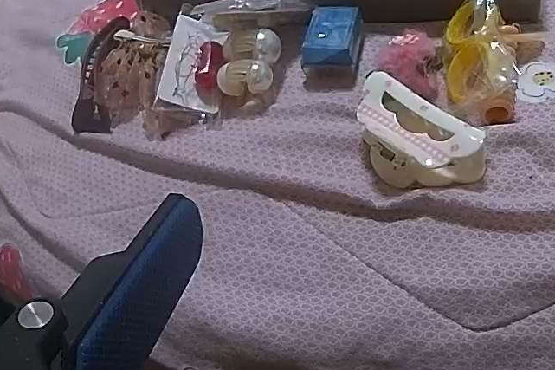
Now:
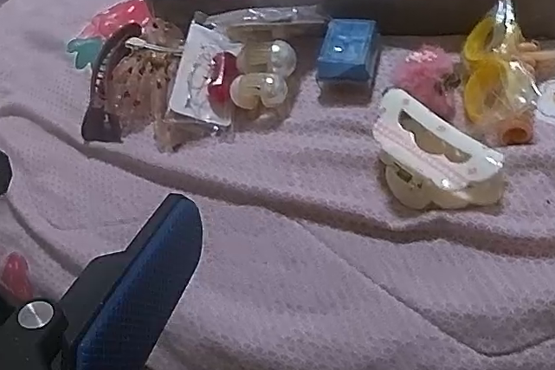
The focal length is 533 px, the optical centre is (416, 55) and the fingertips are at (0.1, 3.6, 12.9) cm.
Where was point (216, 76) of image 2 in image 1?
[202, 65]
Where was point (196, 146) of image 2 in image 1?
[184, 134]
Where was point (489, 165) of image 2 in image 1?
[471, 143]
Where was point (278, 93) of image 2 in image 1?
[264, 79]
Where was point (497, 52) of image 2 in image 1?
[478, 34]
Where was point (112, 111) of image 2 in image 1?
[102, 102]
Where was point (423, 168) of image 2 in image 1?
[406, 147]
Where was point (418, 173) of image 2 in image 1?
[402, 152]
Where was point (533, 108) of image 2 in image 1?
[514, 87]
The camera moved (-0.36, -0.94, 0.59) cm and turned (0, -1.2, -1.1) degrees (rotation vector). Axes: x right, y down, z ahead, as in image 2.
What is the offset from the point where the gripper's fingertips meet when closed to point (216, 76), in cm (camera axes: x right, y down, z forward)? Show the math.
Same point in image 1: (202, 65)
Lens distortion: too large to triangulate
Depth ~ 31.1 cm
Right of the camera ~ -12.3 cm
Down from the camera ~ 1.3 cm
Offset = (right, down, depth) - fingertips = (-12.3, 1.3, 31.1) - (0.1, 3.6, 12.9) = (-12.4, -2.3, 18.2) cm
Between the fingers? no
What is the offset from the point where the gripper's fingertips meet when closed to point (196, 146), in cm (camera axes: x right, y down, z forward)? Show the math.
Same point in image 1: (184, 134)
Lens distortion: too large to triangulate
Depth ~ 29.6 cm
Right of the camera ~ -13.1 cm
Down from the camera ~ 5.5 cm
Offset = (right, down, depth) - fingertips = (-13.1, 5.5, 29.6) - (0.1, 3.6, 12.9) = (-13.2, 1.9, 16.7) cm
Between the fingers? no
